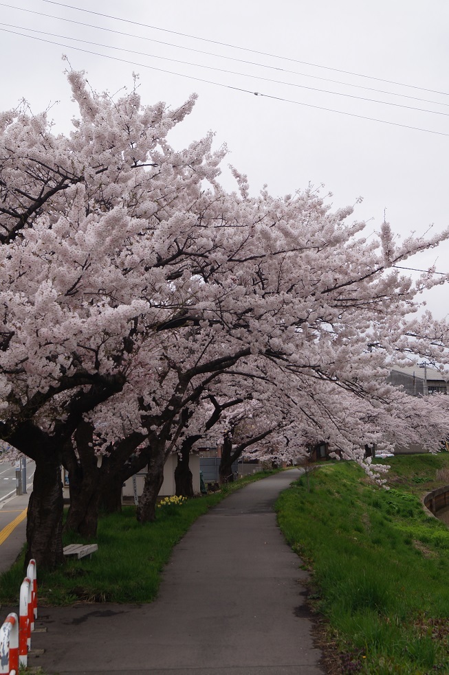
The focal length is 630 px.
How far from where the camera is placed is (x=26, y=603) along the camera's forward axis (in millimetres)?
5312

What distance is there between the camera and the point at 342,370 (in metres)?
9.89

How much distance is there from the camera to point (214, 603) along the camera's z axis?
8305 mm

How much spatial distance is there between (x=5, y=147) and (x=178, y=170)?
244 centimetres

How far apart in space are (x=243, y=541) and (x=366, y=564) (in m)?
4.96

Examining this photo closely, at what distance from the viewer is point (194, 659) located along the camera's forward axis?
19.7 ft

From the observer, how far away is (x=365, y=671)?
5.12 meters

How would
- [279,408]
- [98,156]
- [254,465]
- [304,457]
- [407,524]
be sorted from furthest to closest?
1. [254,465]
2. [304,457]
3. [407,524]
4. [279,408]
5. [98,156]

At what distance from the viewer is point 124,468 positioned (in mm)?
17094

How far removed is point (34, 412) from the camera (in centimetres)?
838

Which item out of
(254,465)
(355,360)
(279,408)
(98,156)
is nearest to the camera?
(98,156)

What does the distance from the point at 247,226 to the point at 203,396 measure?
12156mm

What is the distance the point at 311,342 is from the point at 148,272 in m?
3.75

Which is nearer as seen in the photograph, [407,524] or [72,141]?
[72,141]

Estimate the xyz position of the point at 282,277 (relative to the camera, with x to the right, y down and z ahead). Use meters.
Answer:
(0.84, -0.87, 9.21)

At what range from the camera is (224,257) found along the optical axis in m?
8.92

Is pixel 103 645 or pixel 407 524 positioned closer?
pixel 103 645

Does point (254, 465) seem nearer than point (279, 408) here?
No

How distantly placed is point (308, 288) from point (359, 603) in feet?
13.8

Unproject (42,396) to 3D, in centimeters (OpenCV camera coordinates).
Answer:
(-226, 74, 788)

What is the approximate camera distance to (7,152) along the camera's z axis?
28.2ft

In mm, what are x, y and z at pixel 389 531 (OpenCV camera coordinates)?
(4875, 5749, 18672)

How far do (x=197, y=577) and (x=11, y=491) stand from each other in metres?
37.0
